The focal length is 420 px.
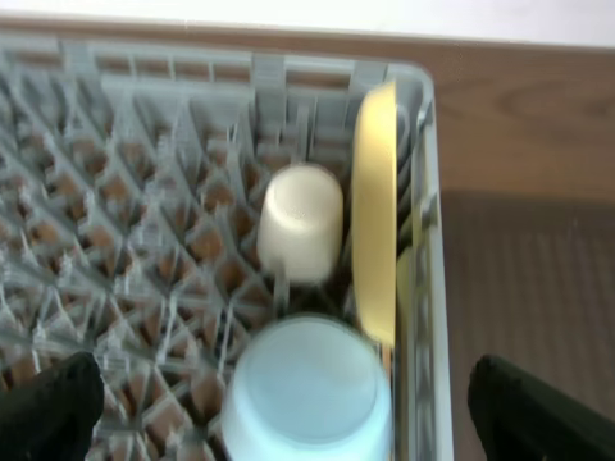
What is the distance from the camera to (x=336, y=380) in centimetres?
25.7

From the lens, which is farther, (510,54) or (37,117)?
(510,54)

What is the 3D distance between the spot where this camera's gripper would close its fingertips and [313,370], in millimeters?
175

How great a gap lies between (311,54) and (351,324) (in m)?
0.34

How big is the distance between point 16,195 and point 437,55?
1.654 feet

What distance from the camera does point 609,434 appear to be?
63 mm

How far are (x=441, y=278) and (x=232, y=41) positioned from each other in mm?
406

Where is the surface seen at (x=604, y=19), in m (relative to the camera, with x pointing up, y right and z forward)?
(0.246, 0.344, 0.503)

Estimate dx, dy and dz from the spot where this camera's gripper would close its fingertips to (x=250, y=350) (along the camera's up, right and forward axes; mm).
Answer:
(-44, -30, 174)

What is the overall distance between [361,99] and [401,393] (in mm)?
267

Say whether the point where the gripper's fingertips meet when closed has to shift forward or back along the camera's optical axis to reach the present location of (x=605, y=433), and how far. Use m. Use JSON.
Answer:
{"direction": "back", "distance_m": 0.031}

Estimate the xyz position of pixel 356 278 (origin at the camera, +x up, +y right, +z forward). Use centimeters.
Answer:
(-2.7, 2.7, 23.2)

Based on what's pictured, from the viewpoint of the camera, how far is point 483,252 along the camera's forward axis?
0.41 metres

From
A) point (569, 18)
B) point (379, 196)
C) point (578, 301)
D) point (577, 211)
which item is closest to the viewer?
point (379, 196)

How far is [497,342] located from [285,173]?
0.778 ft

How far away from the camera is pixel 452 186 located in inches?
17.35

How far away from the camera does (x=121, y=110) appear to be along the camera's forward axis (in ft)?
1.46

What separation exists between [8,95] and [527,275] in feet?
1.88

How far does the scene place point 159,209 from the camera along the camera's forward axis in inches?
15.64

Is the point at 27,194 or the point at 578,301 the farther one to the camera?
the point at 578,301

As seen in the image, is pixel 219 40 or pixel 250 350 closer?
pixel 250 350

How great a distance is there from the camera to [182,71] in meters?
0.40

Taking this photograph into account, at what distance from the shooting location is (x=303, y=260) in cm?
32.2

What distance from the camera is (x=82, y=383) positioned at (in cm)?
9.0

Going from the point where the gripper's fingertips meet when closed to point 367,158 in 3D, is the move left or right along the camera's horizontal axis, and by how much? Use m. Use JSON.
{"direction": "right", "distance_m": 0.038}

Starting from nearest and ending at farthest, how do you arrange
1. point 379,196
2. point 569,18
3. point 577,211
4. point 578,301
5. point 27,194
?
1. point 379,196
2. point 27,194
3. point 578,301
4. point 577,211
5. point 569,18

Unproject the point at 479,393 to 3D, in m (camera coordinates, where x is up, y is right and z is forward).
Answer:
(-0.036, 0.037, 0.093)
